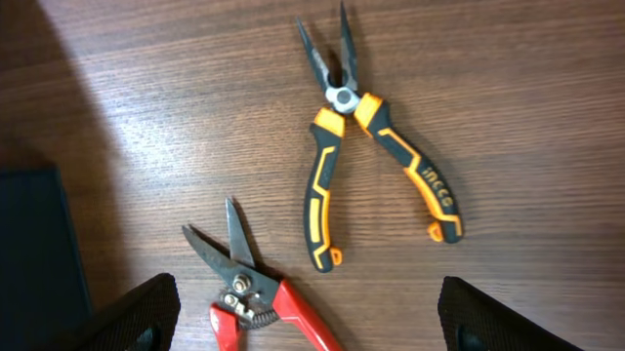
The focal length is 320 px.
What's the z-distance of the orange-black pliers at (396,147) from the camera?
=> Around 18.3cm.
What's the z-distance of the container at (28,254) from the camera?
=> Around 21.7cm.
What's the z-distance of the red snips at (260,287) from the camera?
=> Around 21.7cm.
What's the z-distance of the point at (547,28) from the camera?
=> Around 18.0cm.
What's the z-distance of the point at (380,266) from the camera?
=> Around 21.3cm.
What's the z-distance of the point at (209,141) from the camera?
=> Around 22.0cm.
